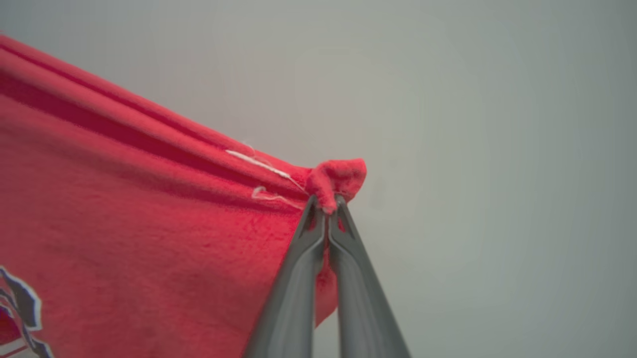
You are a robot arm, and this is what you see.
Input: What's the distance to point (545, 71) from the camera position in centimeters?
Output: 19.1cm
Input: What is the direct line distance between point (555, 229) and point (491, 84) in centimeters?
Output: 23.0cm
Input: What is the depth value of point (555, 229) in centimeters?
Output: 29.9cm
